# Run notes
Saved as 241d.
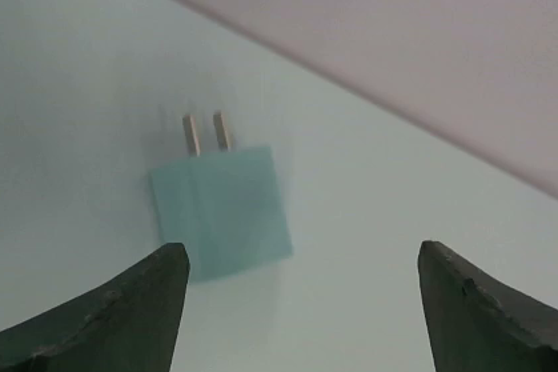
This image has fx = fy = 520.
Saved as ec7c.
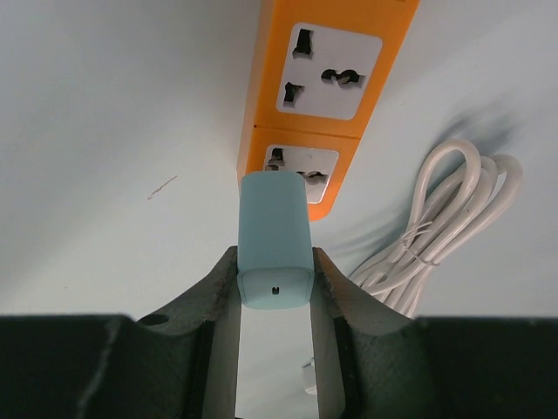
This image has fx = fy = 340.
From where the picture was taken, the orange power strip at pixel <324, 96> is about 5.2 inches away.
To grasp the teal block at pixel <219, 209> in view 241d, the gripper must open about 1.7 inches.
